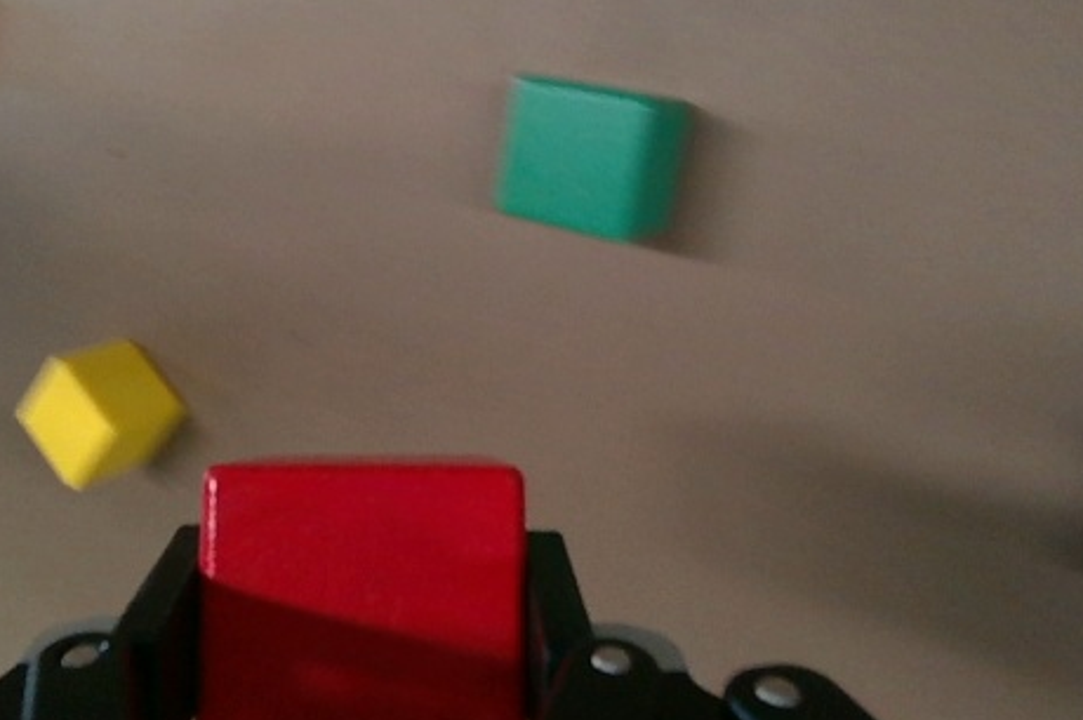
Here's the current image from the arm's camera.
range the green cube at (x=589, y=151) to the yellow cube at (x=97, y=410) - 26.7 centimetres.
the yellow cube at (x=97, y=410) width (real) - 6.8 centimetres.
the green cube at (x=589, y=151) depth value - 30.2 centimetres.
